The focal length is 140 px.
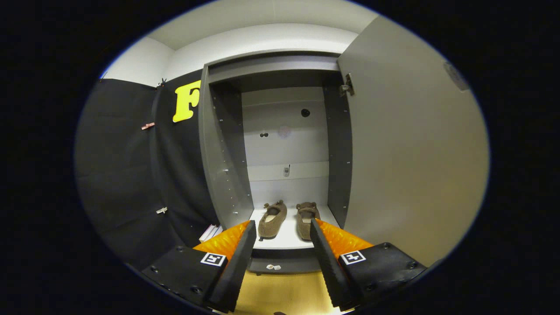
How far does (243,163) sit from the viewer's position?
52.9 cm

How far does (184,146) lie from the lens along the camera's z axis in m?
0.667

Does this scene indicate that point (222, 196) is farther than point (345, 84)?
Yes

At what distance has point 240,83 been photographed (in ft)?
1.211

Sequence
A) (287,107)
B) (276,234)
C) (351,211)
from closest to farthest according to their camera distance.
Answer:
(351,211), (276,234), (287,107)

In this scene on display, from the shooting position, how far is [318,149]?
1.814 ft

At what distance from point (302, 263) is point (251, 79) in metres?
0.757

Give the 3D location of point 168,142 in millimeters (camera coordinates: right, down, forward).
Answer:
(-688, -140, 647)

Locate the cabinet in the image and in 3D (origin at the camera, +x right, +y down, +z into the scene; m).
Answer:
(227, 175), at (-0.157, 0.038, 0.380)

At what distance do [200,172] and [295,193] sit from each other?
523 mm

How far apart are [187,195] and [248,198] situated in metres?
0.471

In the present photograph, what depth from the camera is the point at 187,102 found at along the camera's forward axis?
621mm

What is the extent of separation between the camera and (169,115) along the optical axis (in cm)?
62.4

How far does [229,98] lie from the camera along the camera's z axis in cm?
38.8

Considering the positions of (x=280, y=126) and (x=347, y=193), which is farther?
(x=280, y=126)

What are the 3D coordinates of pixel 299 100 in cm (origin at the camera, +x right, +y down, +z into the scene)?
(6.0, -27.9, 50.8)

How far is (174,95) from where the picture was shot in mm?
604

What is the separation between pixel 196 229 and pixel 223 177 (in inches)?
30.26
